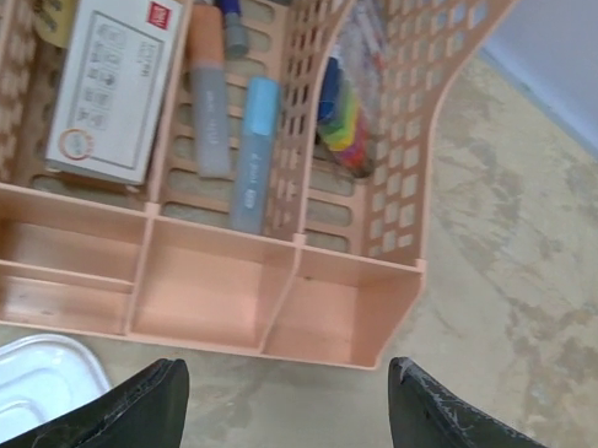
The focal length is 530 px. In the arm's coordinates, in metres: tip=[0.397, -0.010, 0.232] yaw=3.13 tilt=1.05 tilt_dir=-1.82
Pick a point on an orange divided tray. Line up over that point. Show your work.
Orange divided tray: at (214, 289)
Where the gripper would land: (176, 370)
Offset right in the image ≈ 0.016 m
Offset up in the image ≈ 0.050 m
Image right, in the arm's axes = (cos(yaw), sin(yaw)) = (cos(3.13), sin(3.13)) = (-1.000, 0.012)
Image up, in the arm's axes = (-sin(yaw), cos(yaw)) = (-0.012, -1.000)
Move = offset right · image right + offset up · image up = 0.016 · (-1.000, 0.012) + 0.050 · (-0.012, -1.000) = (-0.017, -0.050) m
Target = tip + move = (0.397, -0.010) + (-0.017, -0.050) = (0.380, -0.060) m
Distance to move = √((-0.017)² + (-0.050)²) = 0.053 m
Lined up before the move (within 0.02 m)? 0.053 ≥ 0.02, so no
